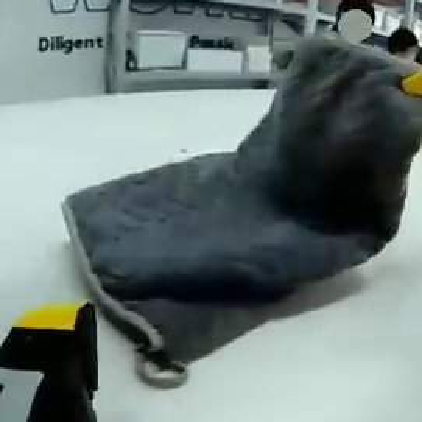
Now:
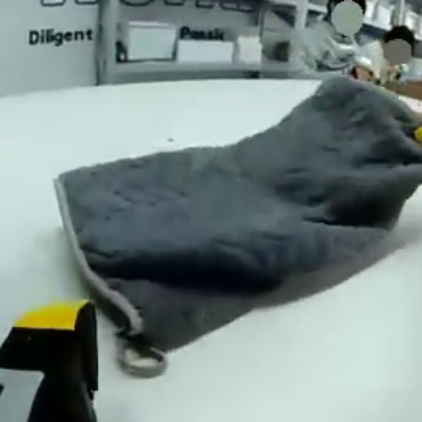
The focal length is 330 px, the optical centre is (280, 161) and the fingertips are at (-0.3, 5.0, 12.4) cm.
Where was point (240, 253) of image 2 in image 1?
[248, 264]
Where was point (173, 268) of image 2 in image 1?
[185, 284]
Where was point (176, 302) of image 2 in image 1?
[191, 318]
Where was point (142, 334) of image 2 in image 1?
[162, 350]
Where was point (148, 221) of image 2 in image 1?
[159, 238]
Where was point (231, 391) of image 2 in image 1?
[245, 402]
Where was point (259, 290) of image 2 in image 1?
[270, 300]
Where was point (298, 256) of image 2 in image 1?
[306, 262]
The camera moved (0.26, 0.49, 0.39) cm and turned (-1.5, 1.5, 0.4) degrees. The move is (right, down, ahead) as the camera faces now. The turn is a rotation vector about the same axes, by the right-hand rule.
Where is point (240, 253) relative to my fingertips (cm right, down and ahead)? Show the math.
Same point in image 1: (248, 264)
Lens distortion: small
Without the rotation = (248, 264) rotated by (1.5, -1.5, -0.4) degrees = (240, 255)
Shift in y = 255 - 253 = 2 px, too small to triangulate
Depth by eye ≈ 20.3 cm
Right of the camera = (x - centre x) · depth / focal length = (240 - 280) · 20.3 / 330 = -2.5 cm
Down from the camera = (y - centre y) · depth / focal length = (253 - 161) · 20.3 / 330 = 5.7 cm
Offset = (right, down, depth) - fingertips = (-2.5, 5.7, 20.3) - (-0.3, 5.0, 12.4) = (-2.2, 0.7, 7.9) cm
Is that point where the fingertips would close? no
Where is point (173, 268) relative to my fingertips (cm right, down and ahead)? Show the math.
Same point in image 1: (185, 284)
Lens distortion: too large to triangulate
Depth by eye ≈ 19.0 cm
Right of the camera ≈ -6.6 cm
Down from the camera ≈ 6.7 cm
Offset = (right, down, depth) - fingertips = (-6.6, 6.7, 19.0) - (-0.3, 5.0, 12.4) = (-6.3, 1.7, 6.6) cm
Is that point where the fingertips would close? no
